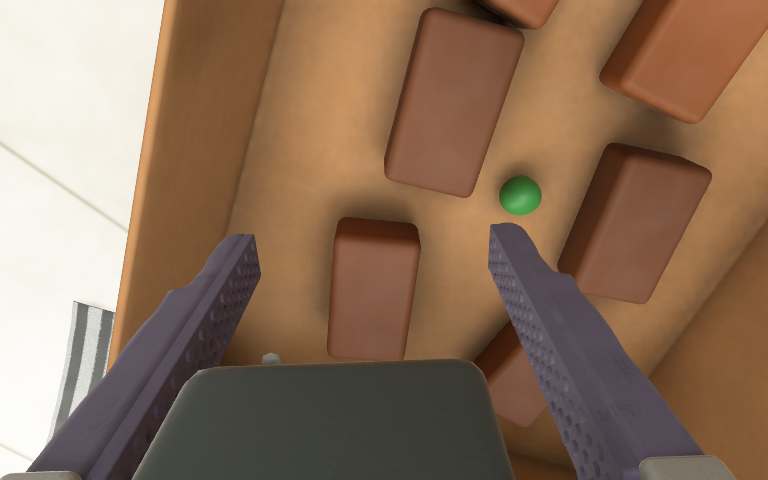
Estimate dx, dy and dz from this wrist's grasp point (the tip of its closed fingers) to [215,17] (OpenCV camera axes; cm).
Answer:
(-7.6, -10.9, 5.8)

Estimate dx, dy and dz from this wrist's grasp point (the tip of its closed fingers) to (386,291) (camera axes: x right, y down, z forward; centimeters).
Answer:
(0.6, 4.2, 25.2)

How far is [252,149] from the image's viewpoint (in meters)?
0.418

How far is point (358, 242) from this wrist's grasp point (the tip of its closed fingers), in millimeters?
234

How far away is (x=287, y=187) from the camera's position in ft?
1.419

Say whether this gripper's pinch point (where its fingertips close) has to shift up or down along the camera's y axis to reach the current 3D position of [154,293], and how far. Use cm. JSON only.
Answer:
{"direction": "down", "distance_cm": 2.7}

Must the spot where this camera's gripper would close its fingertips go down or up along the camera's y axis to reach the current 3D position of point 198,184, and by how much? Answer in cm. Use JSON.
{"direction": "up", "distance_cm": 3.8}

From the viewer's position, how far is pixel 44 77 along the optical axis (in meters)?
0.399

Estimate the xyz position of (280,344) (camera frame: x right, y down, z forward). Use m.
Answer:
(-0.109, 0.110, 0.505)

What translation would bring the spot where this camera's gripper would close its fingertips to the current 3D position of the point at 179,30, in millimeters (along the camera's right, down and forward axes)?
(-77, -86, 21)

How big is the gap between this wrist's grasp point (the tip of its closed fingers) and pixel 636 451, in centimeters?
10.7

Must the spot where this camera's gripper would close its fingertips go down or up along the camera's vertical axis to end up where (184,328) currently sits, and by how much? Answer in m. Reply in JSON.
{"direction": "down", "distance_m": 0.018}

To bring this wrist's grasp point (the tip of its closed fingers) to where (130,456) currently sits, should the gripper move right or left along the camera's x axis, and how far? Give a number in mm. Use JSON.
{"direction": "left", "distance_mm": 41}

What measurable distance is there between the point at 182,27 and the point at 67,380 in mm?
496

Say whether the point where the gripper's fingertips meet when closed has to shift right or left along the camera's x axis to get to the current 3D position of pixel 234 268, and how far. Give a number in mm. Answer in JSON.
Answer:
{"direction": "left", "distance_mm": 41}

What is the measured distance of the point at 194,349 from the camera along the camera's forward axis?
112 mm

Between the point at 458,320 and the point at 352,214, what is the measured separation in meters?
0.158

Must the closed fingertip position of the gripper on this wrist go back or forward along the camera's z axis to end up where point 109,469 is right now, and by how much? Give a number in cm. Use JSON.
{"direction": "back", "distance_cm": 9.0}

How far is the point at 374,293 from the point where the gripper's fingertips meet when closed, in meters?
0.257

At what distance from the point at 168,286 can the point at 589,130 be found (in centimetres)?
35.4
